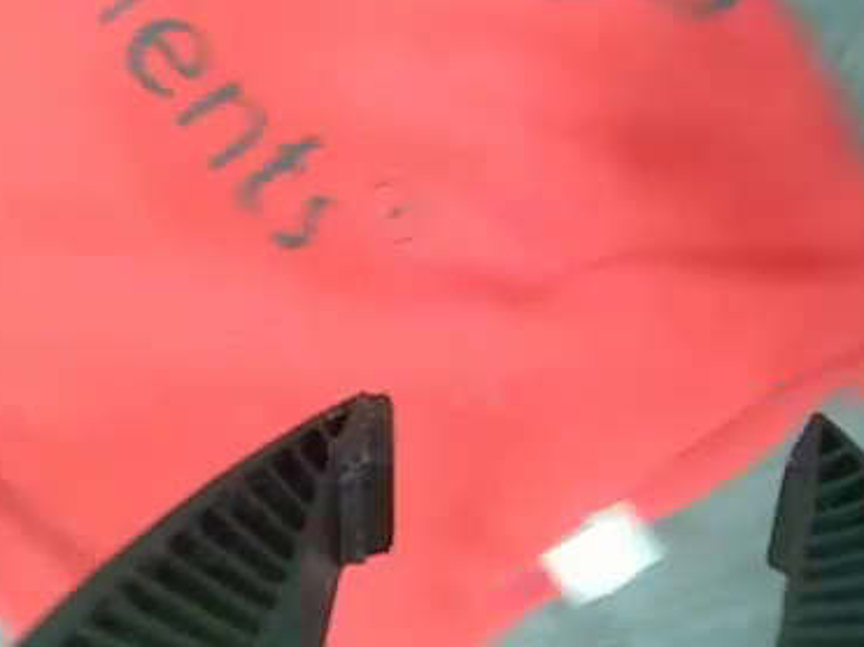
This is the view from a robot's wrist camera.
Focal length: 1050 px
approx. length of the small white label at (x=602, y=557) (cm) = 2.3
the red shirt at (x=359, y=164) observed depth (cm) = 19.6
